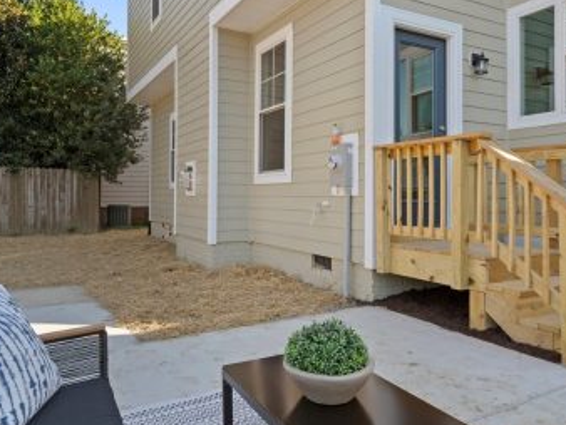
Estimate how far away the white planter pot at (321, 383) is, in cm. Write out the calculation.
Edges: (282, 368), (372, 370)
Physical size: about 30.4 cm
Apparent size = sqrt((372 - 282)^2 + (370 - 368)^2) = 90 px
Focal length: about 490 px
Depth = focal length * physical size / apparent size = 490 * 30.4 / 90 = 165.5 cm
